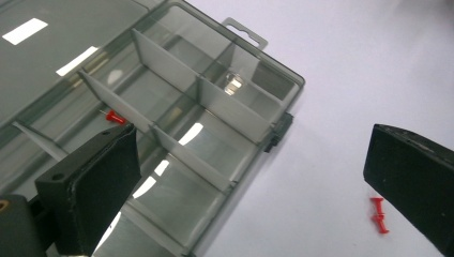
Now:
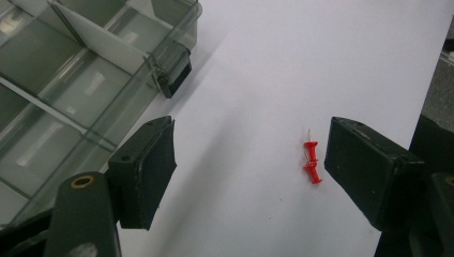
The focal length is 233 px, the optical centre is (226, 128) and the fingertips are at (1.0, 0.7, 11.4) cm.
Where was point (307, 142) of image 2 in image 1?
[374, 198]
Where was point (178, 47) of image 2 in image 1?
[287, 116]
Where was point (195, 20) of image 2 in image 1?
[298, 95]
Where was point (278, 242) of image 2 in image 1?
out of view
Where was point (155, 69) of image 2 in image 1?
[273, 134]
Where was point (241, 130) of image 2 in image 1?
[319, 182]
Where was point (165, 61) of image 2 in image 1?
[279, 128]
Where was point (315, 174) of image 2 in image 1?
[382, 225]
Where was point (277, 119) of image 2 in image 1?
[348, 175]
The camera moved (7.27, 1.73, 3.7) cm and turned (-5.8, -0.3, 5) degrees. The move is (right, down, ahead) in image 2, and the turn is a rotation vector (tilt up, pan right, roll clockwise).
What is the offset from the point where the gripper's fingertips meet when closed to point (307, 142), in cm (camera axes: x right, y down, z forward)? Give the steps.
In image 1: (374, 198)
Lens distortion: small
Without the rotation = (374, 198) rotated by (5.8, 0.3, -5) degrees = (377, 160)
Parallax in x = 377 - 307 = 70 px
Pixels from centre = 377 - 226 = 151 px
Depth = (focal length * move right - pixels from centre * move ahead) / parallax = (233 * 7.27 - 151 * 3.7) / 70 = (1693.91 - 558.7) / 70 = 1135.21 / 70 = 16.2 cm
Right of the camera = (x - centre x) * depth / focal length = (307 - 226) * 16.2 / 233 = 5.6 cm
Down from the camera = (y - centre y) * depth / focal length = (142 - 128) * 16.2 / 233 = 1.0 cm
From the fingertips = (right, down, depth) - fingertips = (5.6, 1.0, 16.2) - (1.0, 0.7, 11.4) = (4.6, 0.3, 4.8) cm
Would closing now pinch that exact spot? no
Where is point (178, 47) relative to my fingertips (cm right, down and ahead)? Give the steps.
In image 1: (287, 116)
Lens distortion: small
Without the rotation = (287, 116) rotated by (5.8, 0.3, -5) degrees = (287, 87)
Parallax in x = 287 - 178 = 109 px
Pixels from centre = 287 - 226 = 61 px
Depth = (focal length * move right - pixels from centre * move ahead) / parallax = (233 * 7.27 - 61 * 3.7) / 109 = (1693.91 - 225.7) / 109 = 1468.21 / 109 = 13.5 cm
Right of the camera = (x - centre x) * depth / focal length = (178 - 226) * 13.5 / 233 = -2.8 cm
Down from the camera = (y - centre y) * depth / focal length = (47 - 128) * 13.5 / 233 = -4.7 cm
From the fingertips = (right, down, depth) - fingertips = (-2.8, -4.7, 13.5) - (1.0, 0.7, 11.4) = (-3.8, -5.4, 2.1) cm
Would closing now pinch that exact spot? no
